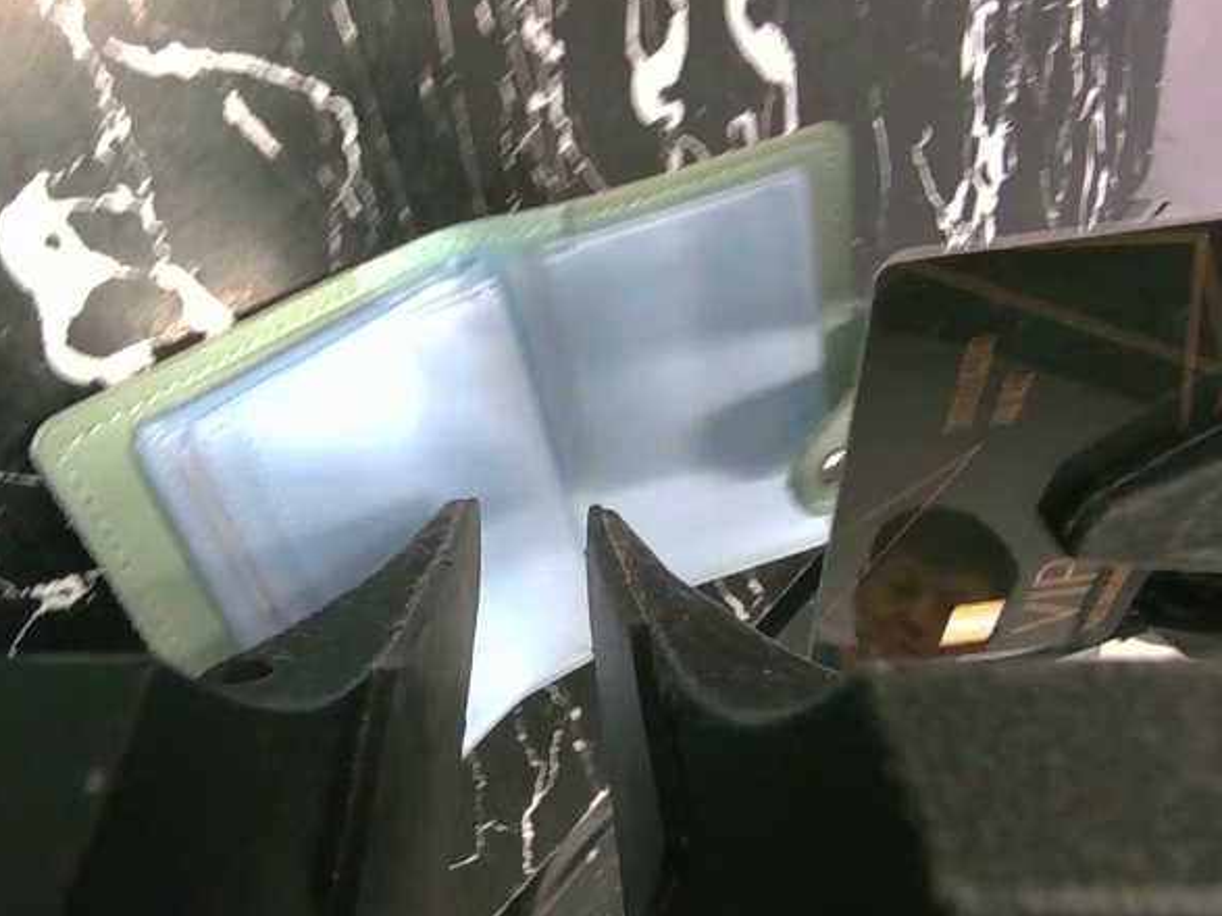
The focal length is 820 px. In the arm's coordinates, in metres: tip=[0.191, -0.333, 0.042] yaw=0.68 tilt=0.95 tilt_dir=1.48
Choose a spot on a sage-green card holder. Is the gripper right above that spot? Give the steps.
Sage-green card holder: pixel (635, 348)
Where the gripper would land: (467, 502)
Offset right in the image ≈ 0.031 m
Offset up in the image ≈ 0.029 m
Image right, in the arm's axes = (cos(yaw), sin(yaw)) = (cos(0.68), sin(0.68)) = (0.778, 0.629)
Image up, in the arm's axes = (-sin(yaw), cos(yaw)) = (-0.629, 0.778)
Move = offset right · image right + offset up · image up = 0.031 · (0.778, 0.629) + 0.029 · (-0.629, 0.778) = (0.006, 0.042) m
Goal = tip + move = (0.191, -0.333) + (0.006, 0.042) = (0.197, -0.291) m
Length of the move = √(0.006² + 0.042²) = 0.042 m
Lined up (within 0.02 m)? 0.042 ≥ 0.02, so no
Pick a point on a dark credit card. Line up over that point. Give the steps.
Dark credit card: pixel (1029, 363)
Where the gripper would land: (467, 502)
Offset right in the image ≈ 0.015 m
Offset up in the image ≈ 0.038 m
Image right, in the arm's axes = (cos(yaw), sin(yaw)) = (cos(0.68), sin(0.68)) = (0.778, 0.629)
Image up, in the arm's axes = (-sin(yaw), cos(yaw)) = (-0.629, 0.778)
Move = offset right · image right + offset up · image up = 0.015 · (0.778, 0.629) + 0.038 · (-0.629, 0.778) = (-0.012, 0.039) m
Goal = tip + move = (0.191, -0.333) + (-0.012, 0.039) = (0.179, -0.294) m
Length of the move = √((-0.012)² + 0.039²) = 0.041 m
Lined up before moving (within 0.02 m)? 0.041 ≥ 0.02, so no
